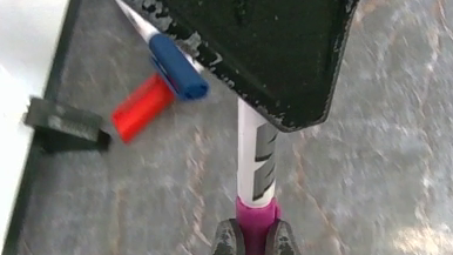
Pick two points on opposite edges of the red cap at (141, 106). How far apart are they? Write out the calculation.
Real span ≈ 3.2 cm
Endpoints: (116, 130), (167, 83)
Span in the image = √((167 - 116)² + (130 - 83)²) = 69 px
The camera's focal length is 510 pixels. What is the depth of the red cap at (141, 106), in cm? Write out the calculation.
Depth = focal length × real span / span in the image = 510 × 3.2 / 69 = 23.7 cm
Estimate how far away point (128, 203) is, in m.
0.234
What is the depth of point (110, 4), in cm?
27.6
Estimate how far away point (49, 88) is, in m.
0.236
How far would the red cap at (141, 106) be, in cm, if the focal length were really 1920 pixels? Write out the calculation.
Depth = focal length × real span / span in the image = 1920 × 3.2 / 69 = 89.0 cm
